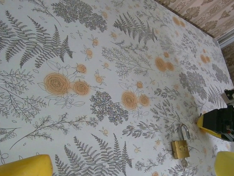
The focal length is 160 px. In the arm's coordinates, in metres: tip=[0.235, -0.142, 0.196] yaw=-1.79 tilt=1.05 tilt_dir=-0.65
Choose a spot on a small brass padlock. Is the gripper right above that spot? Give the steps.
Small brass padlock: pixel (180, 148)
Where the gripper would land: (56, 173)
Error right in the picture ≈ 0.251 m
Error up in the picture ≈ 0.055 m
Picture right, in the arm's axes = (cos(yaw), sin(yaw)) = (cos(-1.79), sin(-1.79)) = (-0.217, -0.976)
Picture up, in the arm's axes = (-sin(yaw), cos(yaw)) = (0.976, -0.217)
Move = error right × picture right + error up × picture up = 0.251 × (-0.217, -0.976) + 0.055 × (0.976, -0.217) = (-0.001, -0.257) m
New position = tip + move = (0.235, -0.142) + (-0.001, -0.257) = (0.234, -0.399) m
Length of the move = √((-0.001)² + (-0.257)²) = 0.257 m
Lined up (within 0.02 m)? 0.257 ≥ 0.02, so no
